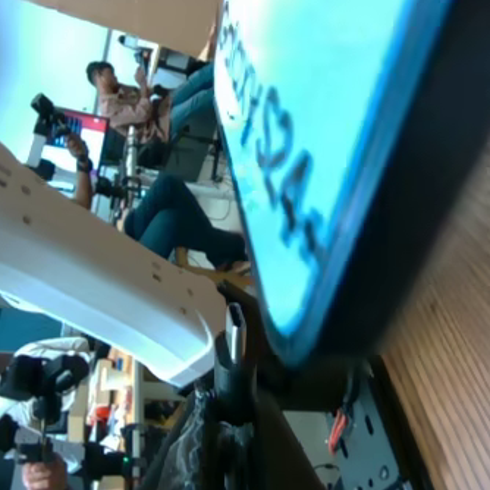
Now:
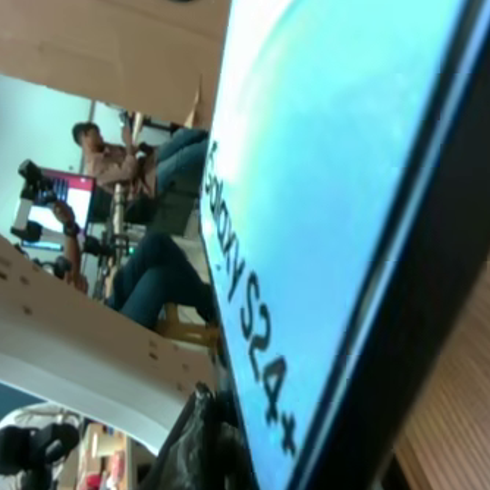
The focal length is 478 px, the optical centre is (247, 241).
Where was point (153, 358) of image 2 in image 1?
[156, 280]
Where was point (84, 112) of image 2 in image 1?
[99, 50]
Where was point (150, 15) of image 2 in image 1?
out of view
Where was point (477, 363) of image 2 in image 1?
[487, 301]
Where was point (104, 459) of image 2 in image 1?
[113, 393]
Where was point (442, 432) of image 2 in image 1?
[445, 369]
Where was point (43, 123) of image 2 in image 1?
[57, 62]
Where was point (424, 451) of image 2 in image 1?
[425, 387]
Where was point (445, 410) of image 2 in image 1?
[450, 347]
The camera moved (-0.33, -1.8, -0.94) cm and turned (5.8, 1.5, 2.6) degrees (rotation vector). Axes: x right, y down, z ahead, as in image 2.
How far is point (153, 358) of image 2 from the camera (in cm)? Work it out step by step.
Same point in image 1: (156, 280)
Lens distortion: small
With the camera's turn undone = (156, 280) rotated by (-5.8, -1.5, -2.6) degrees = (145, 334)
Parallax in y = 334 - 358 = -24 px
Pixels from centre = 334 - 241 = 93 px
Depth = (focal length * move down - pixels from centre * move ahead) / parallax = (478 * (-1.8) - 93 * (-0.94)) / (-24) = (-860.4 - (-87.42)) / (-24) = -772.98 / (-24) = 32.2 cm
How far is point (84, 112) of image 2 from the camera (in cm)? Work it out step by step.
Same point in image 1: (99, 50)
Lens distortion: small
With the camera's turn undone = (99, 50) rotated by (-5.8, -1.5, -2.6) degrees = (83, 110)
Parallax in y = 110 - 112 = -2 px, too small to triangulate
Depth by eye: about 405.2 cm
